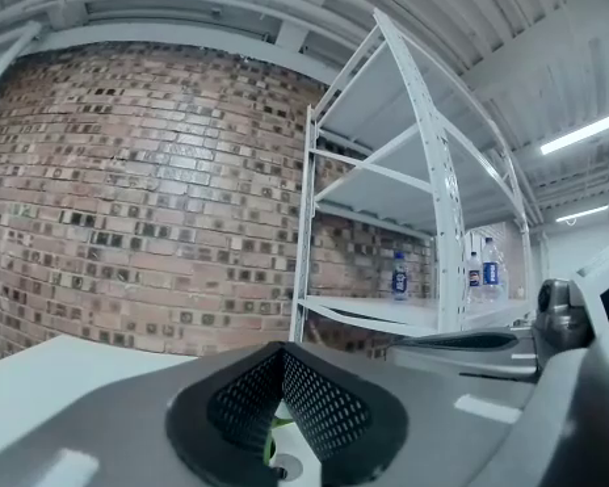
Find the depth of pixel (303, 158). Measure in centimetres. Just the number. 94.7
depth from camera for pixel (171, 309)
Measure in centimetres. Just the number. 60.0
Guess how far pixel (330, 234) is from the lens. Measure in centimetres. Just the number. 93.9
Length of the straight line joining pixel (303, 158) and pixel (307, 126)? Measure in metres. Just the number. 0.176
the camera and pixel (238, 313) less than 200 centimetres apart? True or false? true
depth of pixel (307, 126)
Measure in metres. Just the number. 0.939
